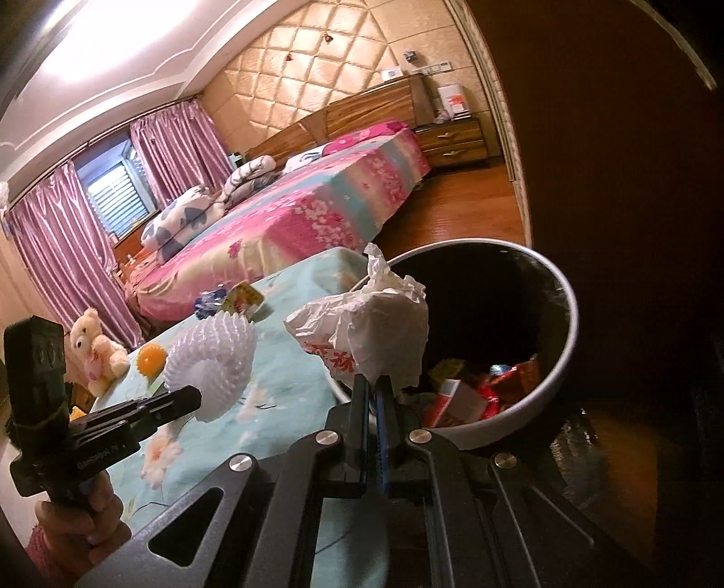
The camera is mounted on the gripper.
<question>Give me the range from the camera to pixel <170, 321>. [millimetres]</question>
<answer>Estimated at 1286mm.</answer>
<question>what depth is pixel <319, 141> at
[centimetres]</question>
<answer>222.9cm or so.</answer>
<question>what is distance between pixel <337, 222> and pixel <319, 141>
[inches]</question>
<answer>About 70.1in apart.</answer>
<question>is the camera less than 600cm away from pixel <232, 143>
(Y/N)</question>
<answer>Y</answer>
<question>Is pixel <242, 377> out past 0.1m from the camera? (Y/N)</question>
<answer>Y</answer>
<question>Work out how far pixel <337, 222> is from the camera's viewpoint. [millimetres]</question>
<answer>Depth: 1008mm.</answer>
